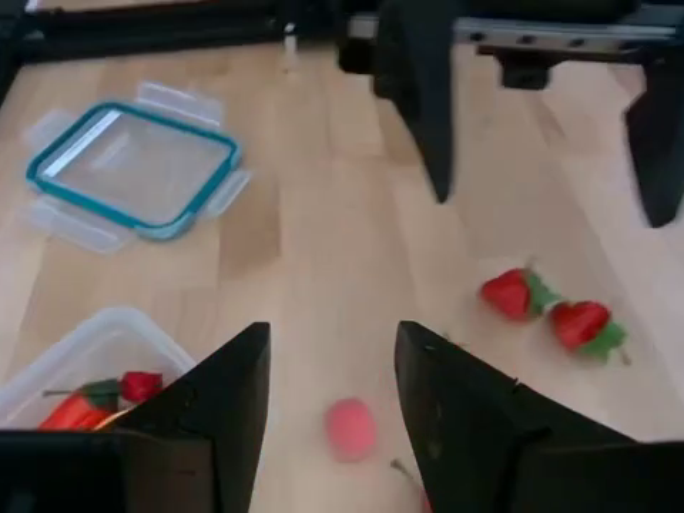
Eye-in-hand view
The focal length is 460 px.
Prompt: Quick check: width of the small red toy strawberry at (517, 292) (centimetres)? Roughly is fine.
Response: Around 3 centimetres.

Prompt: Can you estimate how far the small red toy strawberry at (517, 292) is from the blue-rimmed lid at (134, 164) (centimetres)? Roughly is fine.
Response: Around 32 centimetres.

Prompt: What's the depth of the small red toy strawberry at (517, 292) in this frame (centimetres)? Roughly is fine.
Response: Around 29 centimetres.

